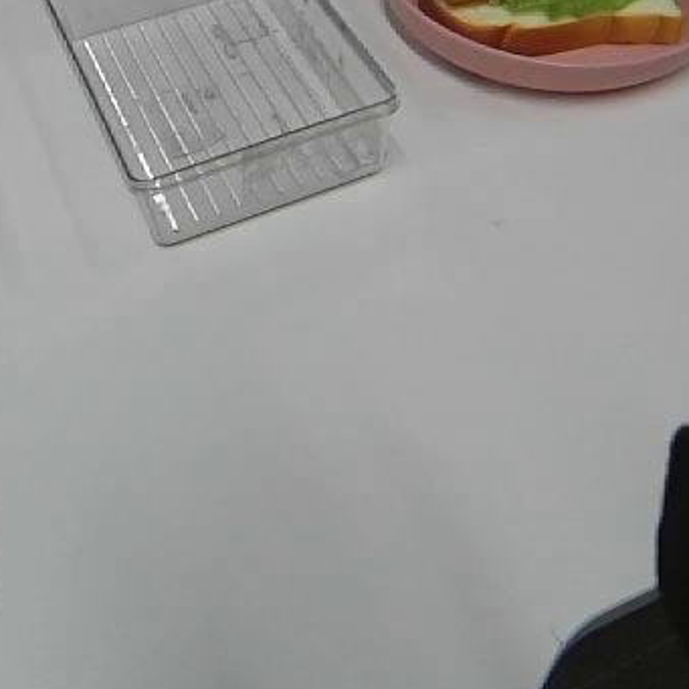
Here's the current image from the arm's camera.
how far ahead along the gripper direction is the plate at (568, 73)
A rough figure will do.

about 408 mm

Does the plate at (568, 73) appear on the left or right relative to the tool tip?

right

